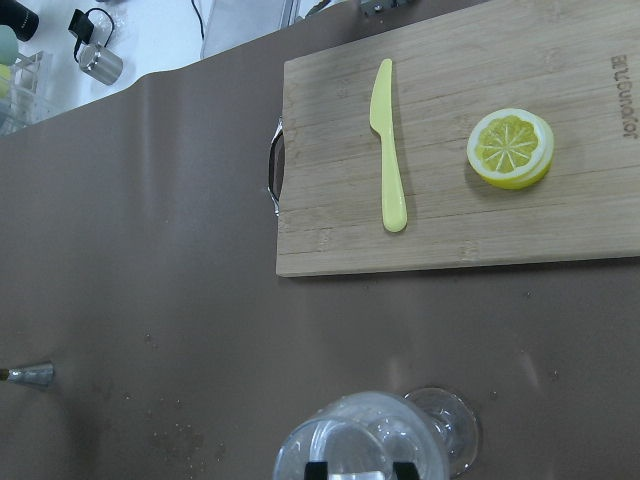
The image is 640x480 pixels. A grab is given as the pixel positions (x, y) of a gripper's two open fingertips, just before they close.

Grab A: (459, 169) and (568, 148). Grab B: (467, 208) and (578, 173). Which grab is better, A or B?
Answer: A

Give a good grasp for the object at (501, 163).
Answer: [[458, 167], [567, 135]]

